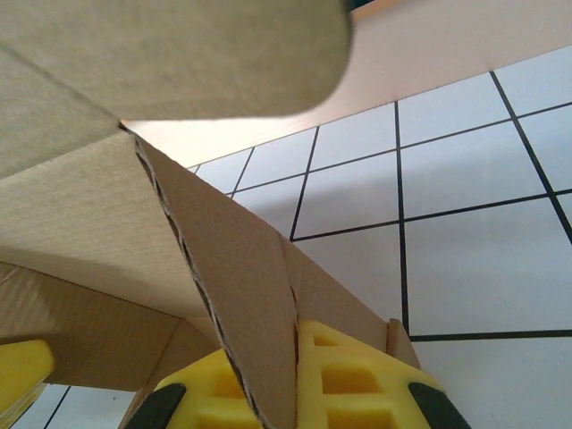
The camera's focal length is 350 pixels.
Input: Compute the norm of the vector from point (485, 41) to point (459, 23). Use cm. A rough figure will do. Don't use digits.
Output: three centimetres
Input: Depth of point (41, 315) from the viewer? Use cm. A rough figure will do. Don't use digits.
Output: nineteen centimetres
Input: what is distance of point (459, 23) to the camera
Use cm. A rough figure will do. Don't use digits.
Output: thirty-five centimetres
Input: Farther one, point (444, 71) or point (424, 235)?
Output: point (444, 71)
Input: In this picture, how far from the camera is point (485, 41)? Use cm. A rough figure will do. Don't use digits.
Output: thirty-five centimetres
Input: Is point (458, 283) at less than 10 centimetres from the camera?
Output: no
